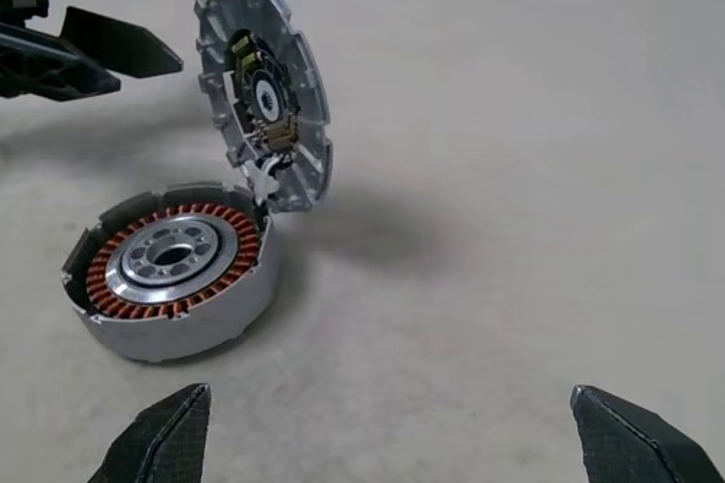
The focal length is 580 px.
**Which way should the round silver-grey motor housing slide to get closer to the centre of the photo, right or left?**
Right.

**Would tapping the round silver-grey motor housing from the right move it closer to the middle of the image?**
No.

